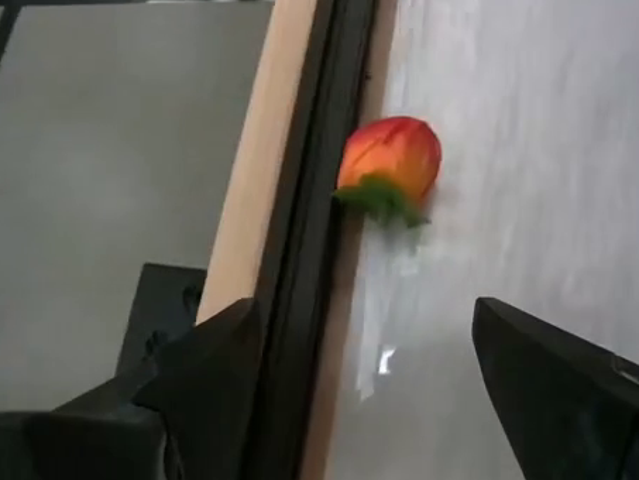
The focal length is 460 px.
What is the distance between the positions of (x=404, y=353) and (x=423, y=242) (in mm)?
35

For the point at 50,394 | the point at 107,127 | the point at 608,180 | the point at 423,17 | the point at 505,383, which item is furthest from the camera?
the point at 107,127

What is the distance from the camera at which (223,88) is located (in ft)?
4.094

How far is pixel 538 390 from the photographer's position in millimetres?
78

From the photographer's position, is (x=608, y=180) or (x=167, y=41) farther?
(x=167, y=41)

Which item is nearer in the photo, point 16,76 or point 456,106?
point 456,106

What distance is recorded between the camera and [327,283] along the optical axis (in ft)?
0.454

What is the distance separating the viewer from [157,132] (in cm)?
125.6

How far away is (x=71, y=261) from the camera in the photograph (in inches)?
47.32

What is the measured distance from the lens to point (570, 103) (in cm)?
14.9

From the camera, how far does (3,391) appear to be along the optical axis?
114.3 centimetres

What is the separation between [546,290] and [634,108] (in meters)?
0.067

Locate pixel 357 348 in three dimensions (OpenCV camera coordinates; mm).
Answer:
(12, 33, 140)

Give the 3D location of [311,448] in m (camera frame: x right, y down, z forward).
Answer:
(-0.002, 0.059, 0.129)

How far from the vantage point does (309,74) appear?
6.40 inches

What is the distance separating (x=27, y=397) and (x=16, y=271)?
13.18 inches

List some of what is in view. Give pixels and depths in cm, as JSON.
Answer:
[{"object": "green stalk", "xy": [382, 201], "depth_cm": 14.2}, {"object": "black rail", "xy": [318, 222], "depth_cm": 14.0}]

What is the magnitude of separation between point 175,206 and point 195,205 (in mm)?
55
